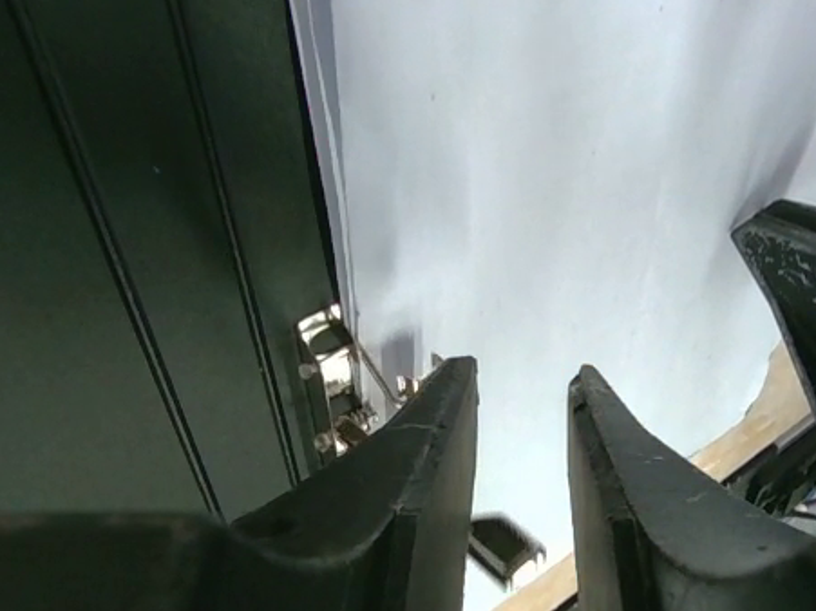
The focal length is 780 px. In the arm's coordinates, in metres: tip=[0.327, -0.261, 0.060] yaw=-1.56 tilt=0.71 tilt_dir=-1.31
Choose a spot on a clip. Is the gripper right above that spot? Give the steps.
Clip: at (342, 375)
Spot straight below the gripper: (396, 275)
Error right in the picture ≈ -0.017 m
Error up in the picture ≈ -0.022 m
Picture right, in the arm's axes = (cos(yaw), sin(yaw)) = (cos(-1.56), sin(-1.56)) = (0.011, -1.000)
Picture up, in the arm's axes = (-sin(yaw), cos(yaw)) = (1.000, 0.011)
Move = error right · picture right + error up · picture up = -0.017 · (0.011, -1.000) + (-0.022) · (1.000, 0.011) = (-0.022, 0.017) m
Goal = tip + move = (0.327, -0.261) + (-0.022, 0.017) = (0.305, -0.244) m
Length of the move = √((-0.022)² + 0.017²) = 0.028 m
Lined up (within 0.02 m)? 0.028 ≥ 0.02, so no
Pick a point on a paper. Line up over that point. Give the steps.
Paper: at (587, 85)
Spot straight below the gripper: (396, 275)
Error right in the picture ≈ 0.054 m
Error up in the picture ≈ 0.028 m
Picture right, in the arm's axes = (cos(yaw), sin(yaw)) = (cos(-1.56), sin(-1.56)) = (0.011, -1.000)
Picture up, in the arm's axes = (-sin(yaw), cos(yaw)) = (1.000, 0.011)
Move = error right · picture right + error up · picture up = 0.054 · (0.011, -1.000) + 0.028 · (1.000, 0.011) = (0.029, -0.054) m
Goal = tip + move = (0.327, -0.261) + (0.029, -0.054) = (0.356, -0.315) m
Length of the move = √(0.029² + (-0.054)²) = 0.061 m
Lined up before moving (within 0.02 m)? 0.061 ≥ 0.02, so no
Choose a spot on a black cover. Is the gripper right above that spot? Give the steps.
Black cover: at (8, 246)
Spot straight below the gripper: (396, 275)
Error right in the picture ≈ -0.065 m
Error up in the picture ≈ 0.039 m
Picture right, in the arm's axes = (cos(yaw), sin(yaw)) = (cos(-1.56), sin(-1.56)) = (0.011, -1.000)
Picture up, in the arm's axes = (-sin(yaw), cos(yaw)) = (1.000, 0.011)
Move = error right · picture right + error up · picture up = -0.065 · (0.011, -1.000) + 0.039 · (1.000, 0.011) = (0.038, 0.065) m
Goal = tip + move = (0.327, -0.261) + (0.038, 0.065) = (0.365, -0.196) m
Length of the move = √(0.038² + 0.065²) = 0.075 m
Lined up (within 0.02 m)? 0.075 ≥ 0.02, so no
